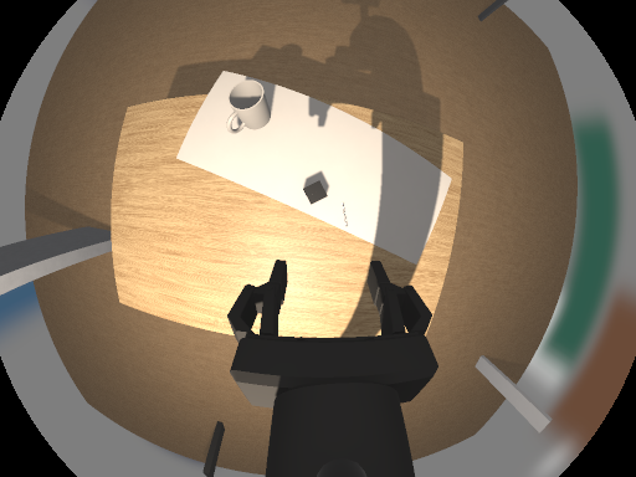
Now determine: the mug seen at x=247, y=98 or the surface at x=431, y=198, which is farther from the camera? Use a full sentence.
Comparing the surface at x=431, y=198 and the mug seen at x=247, y=98, the more distant object is the surface at x=431, y=198.

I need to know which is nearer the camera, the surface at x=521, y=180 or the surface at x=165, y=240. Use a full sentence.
Of the surface at x=521, y=180 and the surface at x=165, y=240, the one in front from the camera's view is the surface at x=165, y=240.

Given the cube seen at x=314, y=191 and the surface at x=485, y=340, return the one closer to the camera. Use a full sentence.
Of the cube seen at x=314, y=191 and the surface at x=485, y=340, the shallower in depth is the cube seen at x=314, y=191.

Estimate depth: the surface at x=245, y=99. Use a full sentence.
The photo places the surface at x=245, y=99 at a depth of 37.6 centimeters.

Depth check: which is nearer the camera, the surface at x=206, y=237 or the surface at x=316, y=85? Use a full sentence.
Comparing the surface at x=206, y=237 and the surface at x=316, y=85, the smaller distance from the camera belongs to the surface at x=206, y=237.

